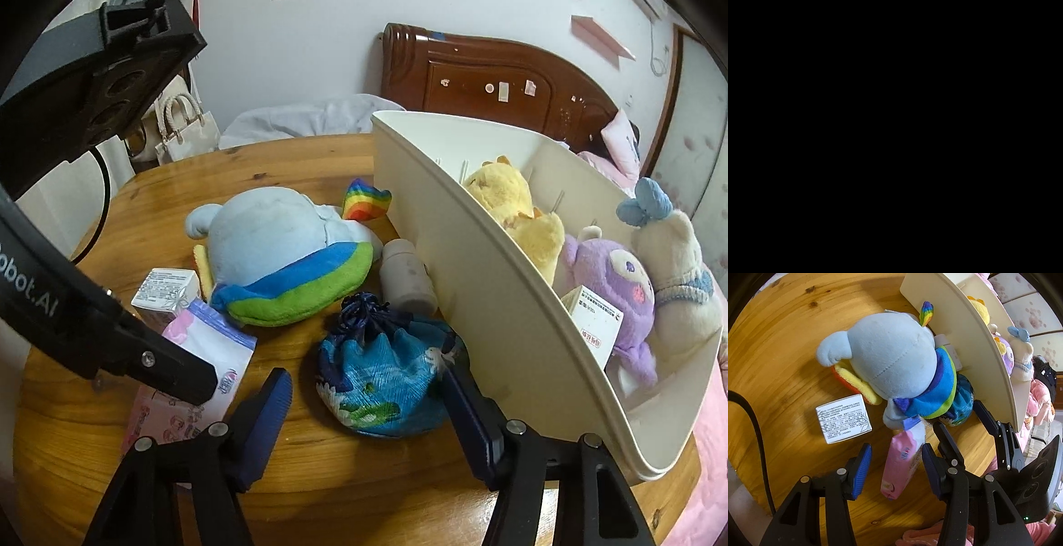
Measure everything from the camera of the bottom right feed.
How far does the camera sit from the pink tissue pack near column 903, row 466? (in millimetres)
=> 108 mm or so.
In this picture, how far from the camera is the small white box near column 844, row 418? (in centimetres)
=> Close to 9.7 cm.
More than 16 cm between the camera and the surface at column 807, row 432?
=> no
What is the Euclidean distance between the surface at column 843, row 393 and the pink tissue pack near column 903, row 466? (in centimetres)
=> Just about 9.6 cm.
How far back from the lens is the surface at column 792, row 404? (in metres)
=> 0.109 m.
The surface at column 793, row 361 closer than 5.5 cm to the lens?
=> no
